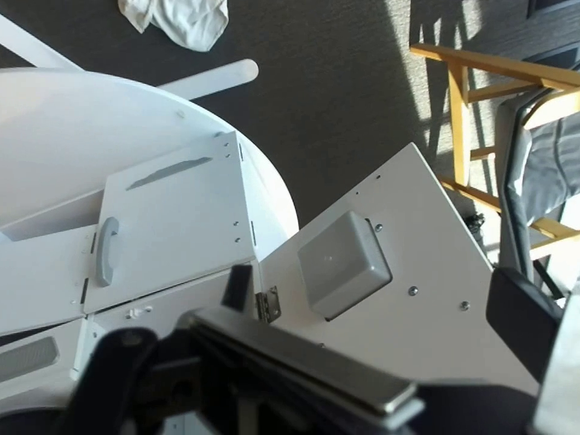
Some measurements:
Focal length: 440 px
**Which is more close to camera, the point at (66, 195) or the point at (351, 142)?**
point at (66, 195)

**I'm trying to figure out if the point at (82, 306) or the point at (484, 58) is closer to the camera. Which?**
point at (82, 306)

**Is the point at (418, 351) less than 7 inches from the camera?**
no

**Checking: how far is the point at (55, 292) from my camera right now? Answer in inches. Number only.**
25.4

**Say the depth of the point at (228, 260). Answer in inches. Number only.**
23.5

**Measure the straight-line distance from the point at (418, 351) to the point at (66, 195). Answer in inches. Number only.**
30.0

